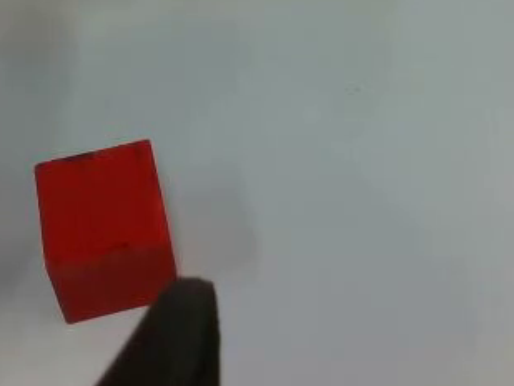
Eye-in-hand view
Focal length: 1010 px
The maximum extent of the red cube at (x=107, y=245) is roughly 67 millimetres.
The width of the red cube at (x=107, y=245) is 47 millimetres.
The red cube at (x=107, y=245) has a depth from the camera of 389 millimetres.
